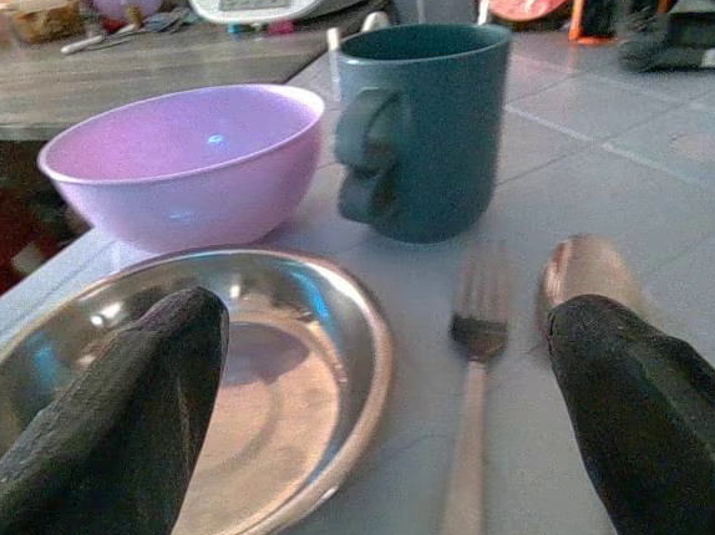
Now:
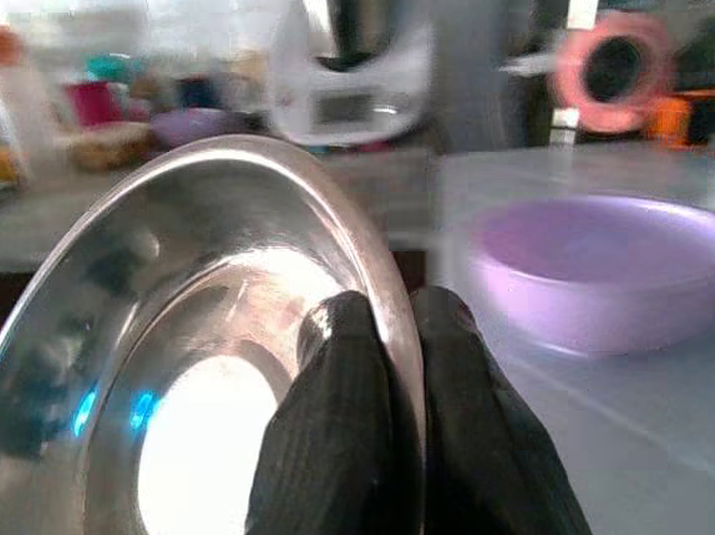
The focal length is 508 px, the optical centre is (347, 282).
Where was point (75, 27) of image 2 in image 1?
out of view
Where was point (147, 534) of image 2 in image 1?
out of view
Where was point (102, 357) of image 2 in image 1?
out of view
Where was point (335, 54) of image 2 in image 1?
out of view
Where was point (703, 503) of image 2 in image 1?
hidden
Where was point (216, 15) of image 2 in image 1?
out of view
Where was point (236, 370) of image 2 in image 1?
out of view
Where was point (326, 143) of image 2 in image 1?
[237, 21]
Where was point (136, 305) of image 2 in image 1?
out of view
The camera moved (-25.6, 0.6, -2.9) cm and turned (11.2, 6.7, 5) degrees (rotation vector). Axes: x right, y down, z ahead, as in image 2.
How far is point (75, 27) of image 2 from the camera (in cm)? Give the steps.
In image 1: out of view, so can't triangulate
Estimated depth ≈ 109.6 cm
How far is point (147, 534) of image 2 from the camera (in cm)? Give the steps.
In image 1: out of view, so can't triangulate
Estimated depth ≈ 14.4 cm
